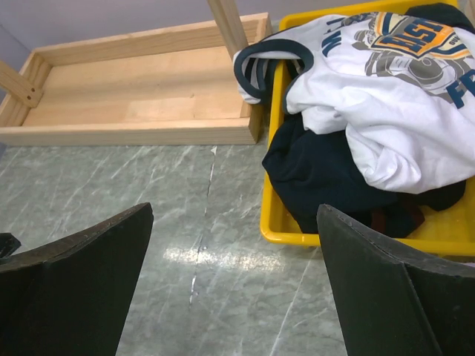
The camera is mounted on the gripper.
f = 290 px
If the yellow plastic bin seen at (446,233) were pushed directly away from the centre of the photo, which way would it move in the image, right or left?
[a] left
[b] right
b
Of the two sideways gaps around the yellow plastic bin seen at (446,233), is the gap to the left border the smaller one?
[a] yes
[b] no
b
